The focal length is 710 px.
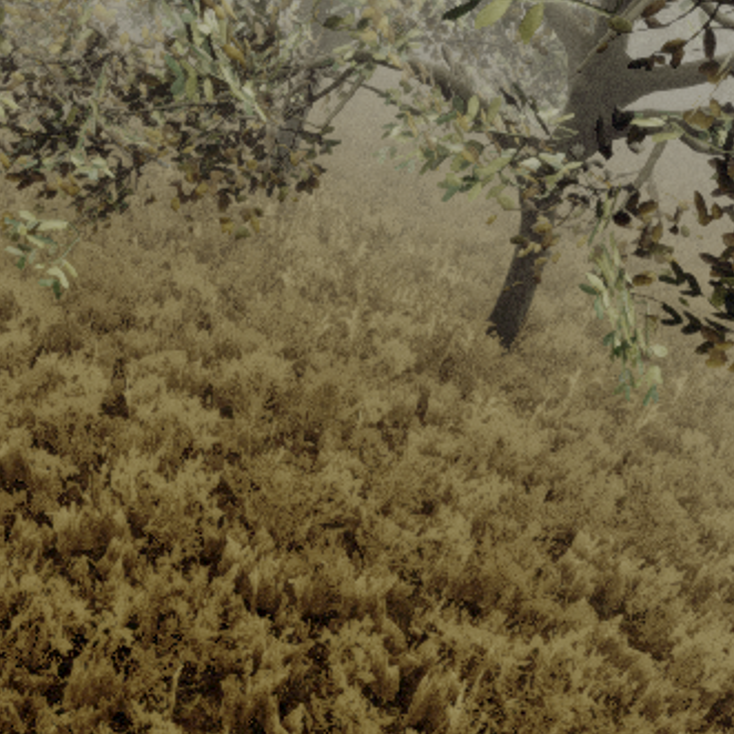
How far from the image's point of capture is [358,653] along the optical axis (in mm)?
4090

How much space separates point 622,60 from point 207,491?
5.51 m

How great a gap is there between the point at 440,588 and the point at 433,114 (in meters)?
4.27

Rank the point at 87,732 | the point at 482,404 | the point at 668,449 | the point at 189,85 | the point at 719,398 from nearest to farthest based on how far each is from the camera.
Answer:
1. the point at 87,732
2. the point at 189,85
3. the point at 482,404
4. the point at 668,449
5. the point at 719,398

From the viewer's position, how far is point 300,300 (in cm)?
834

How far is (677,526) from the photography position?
643 cm

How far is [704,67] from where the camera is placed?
4.65 meters

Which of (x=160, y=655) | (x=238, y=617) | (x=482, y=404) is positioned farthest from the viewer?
(x=482, y=404)

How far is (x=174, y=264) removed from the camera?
8097mm

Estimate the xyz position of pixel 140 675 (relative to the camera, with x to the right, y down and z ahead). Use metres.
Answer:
(-1.26, 1.72, 3.61)

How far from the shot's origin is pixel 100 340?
651 cm

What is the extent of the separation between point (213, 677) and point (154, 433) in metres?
2.07

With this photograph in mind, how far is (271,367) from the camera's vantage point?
632 cm

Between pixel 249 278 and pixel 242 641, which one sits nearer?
pixel 242 641

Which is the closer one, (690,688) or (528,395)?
(690,688)

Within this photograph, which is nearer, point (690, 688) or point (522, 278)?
point (690, 688)

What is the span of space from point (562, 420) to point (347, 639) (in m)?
4.19

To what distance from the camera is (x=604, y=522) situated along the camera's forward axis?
22.4ft

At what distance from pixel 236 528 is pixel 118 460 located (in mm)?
971

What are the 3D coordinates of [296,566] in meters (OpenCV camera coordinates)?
(-0.49, 1.34, 4.58)

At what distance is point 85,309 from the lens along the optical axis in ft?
22.5

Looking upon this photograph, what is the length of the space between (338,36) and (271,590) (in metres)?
9.89

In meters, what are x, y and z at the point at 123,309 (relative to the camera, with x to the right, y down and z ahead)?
(-2.59, -0.60, 7.25)
